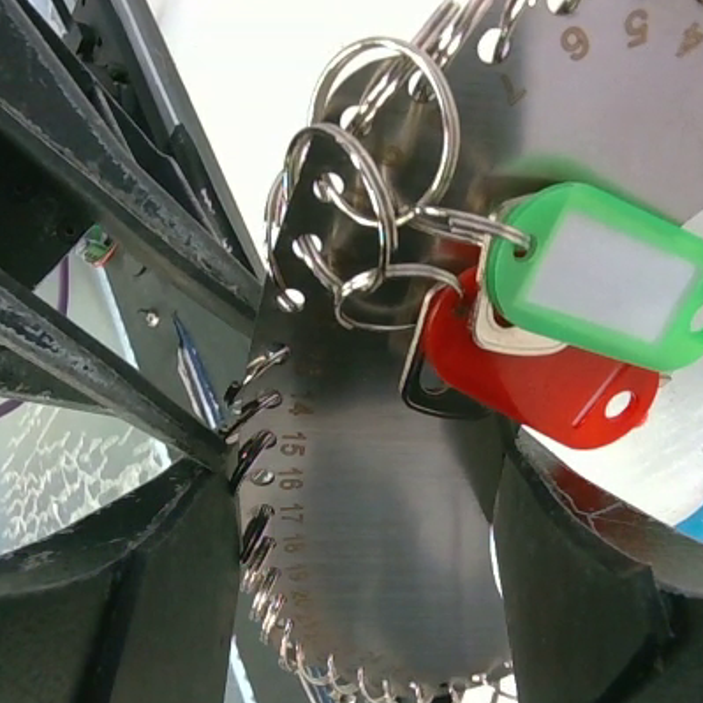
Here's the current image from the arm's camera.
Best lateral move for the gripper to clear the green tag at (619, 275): left.
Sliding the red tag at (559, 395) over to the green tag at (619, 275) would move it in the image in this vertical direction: up.
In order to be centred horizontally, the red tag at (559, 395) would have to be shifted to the left.
